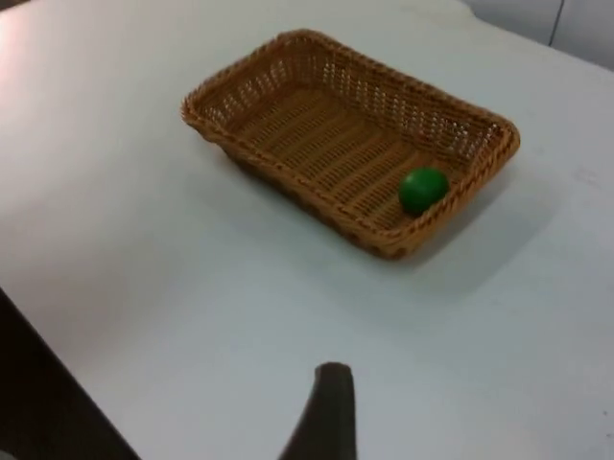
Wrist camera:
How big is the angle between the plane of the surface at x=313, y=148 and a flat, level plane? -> roughly 0°
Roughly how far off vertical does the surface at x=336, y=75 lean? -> roughly 13°
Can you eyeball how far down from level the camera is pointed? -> roughly 46°
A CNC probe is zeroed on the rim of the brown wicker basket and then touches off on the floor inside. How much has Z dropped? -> roughly 55 mm
